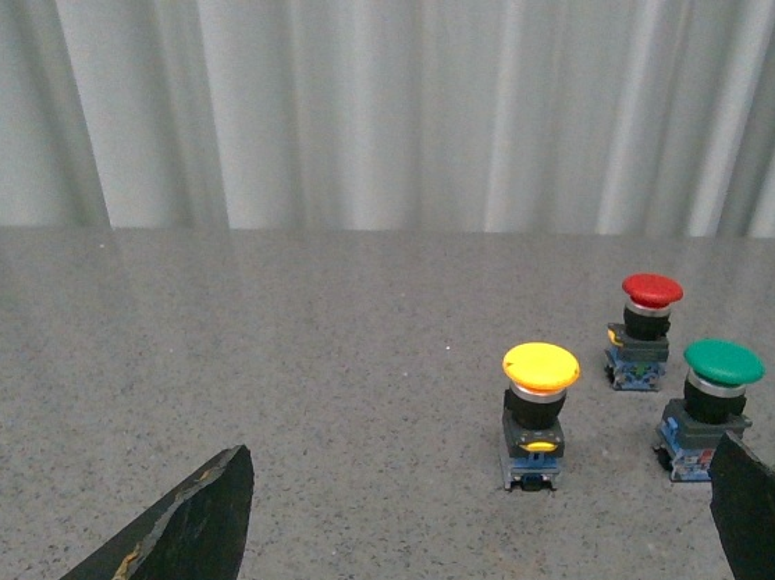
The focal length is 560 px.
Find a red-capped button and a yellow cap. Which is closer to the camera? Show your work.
Red-capped button: at (651, 291), depth ≈ 35.6 cm
Yellow cap: at (540, 367), depth ≈ 27.7 cm
Compare the depths: 27.7 < 35.6
Closer: yellow cap
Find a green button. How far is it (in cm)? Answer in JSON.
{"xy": [722, 362], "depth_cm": 28.1}
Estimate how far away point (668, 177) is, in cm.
67.2
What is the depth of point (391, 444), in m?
0.34
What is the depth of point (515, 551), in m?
0.27
